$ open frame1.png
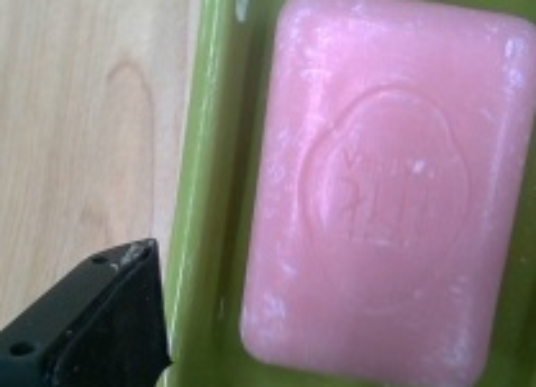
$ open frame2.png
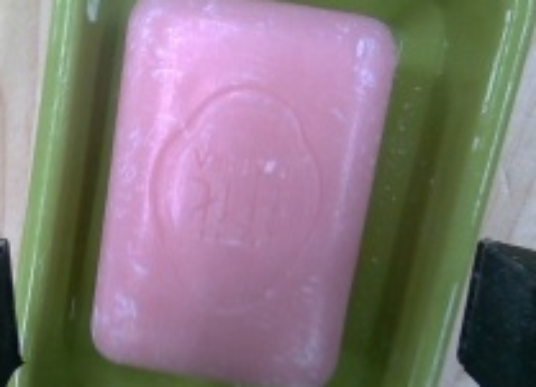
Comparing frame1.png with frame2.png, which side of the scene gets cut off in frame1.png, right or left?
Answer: Right.
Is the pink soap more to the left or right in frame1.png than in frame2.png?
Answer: Right.
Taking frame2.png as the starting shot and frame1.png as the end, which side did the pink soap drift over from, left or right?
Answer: Left.
